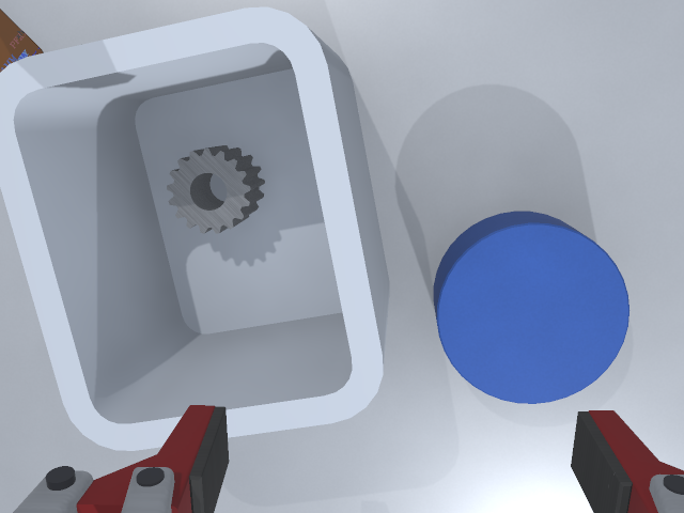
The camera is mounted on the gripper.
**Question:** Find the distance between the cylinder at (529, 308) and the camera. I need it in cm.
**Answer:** ~20.1 centimetres

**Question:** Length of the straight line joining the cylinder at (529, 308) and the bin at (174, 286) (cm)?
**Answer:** ~12.1 centimetres

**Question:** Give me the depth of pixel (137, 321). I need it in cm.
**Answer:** ~20.1 centimetres

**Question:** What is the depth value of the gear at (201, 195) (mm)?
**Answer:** ~215 millimetres

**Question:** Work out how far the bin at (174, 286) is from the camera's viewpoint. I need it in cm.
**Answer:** ~23.4 centimetres

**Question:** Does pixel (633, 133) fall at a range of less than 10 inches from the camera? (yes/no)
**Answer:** yes

